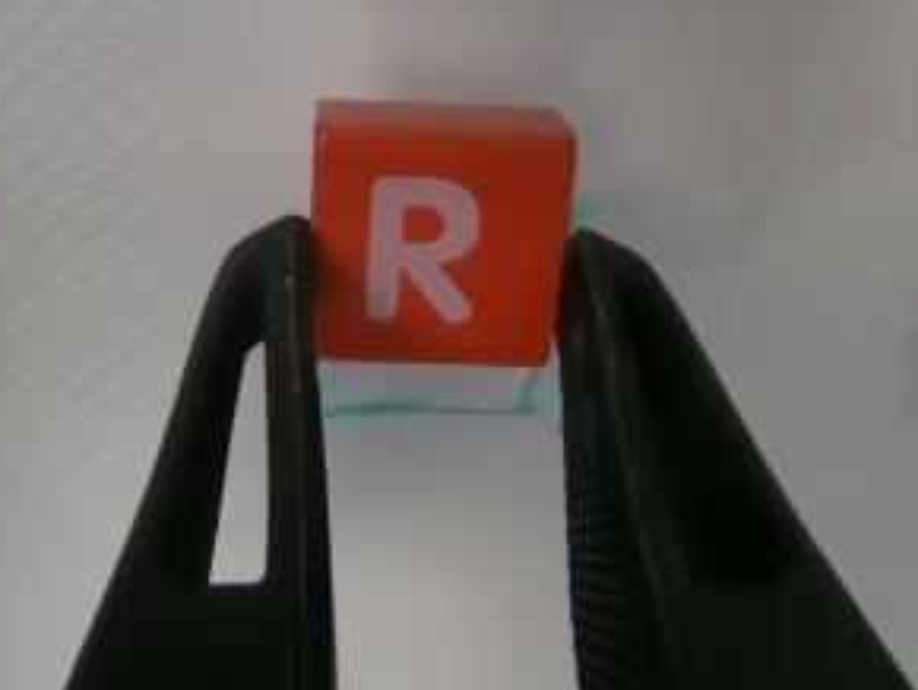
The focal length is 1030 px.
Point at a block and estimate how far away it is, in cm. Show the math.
Location: (441, 178)
Endpoints: (314, 228), (564, 238)
Size in pixels = √((564 − 314)² + (238 − 228)²) = 250 px
Actual size ≈ 2.8 cm
Depth = focal length × actual size / size in pixels = 1030 × 2.8 / 250 = 11.5 cm
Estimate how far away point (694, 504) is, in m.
0.087
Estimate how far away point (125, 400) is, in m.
0.178
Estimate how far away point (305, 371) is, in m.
0.101
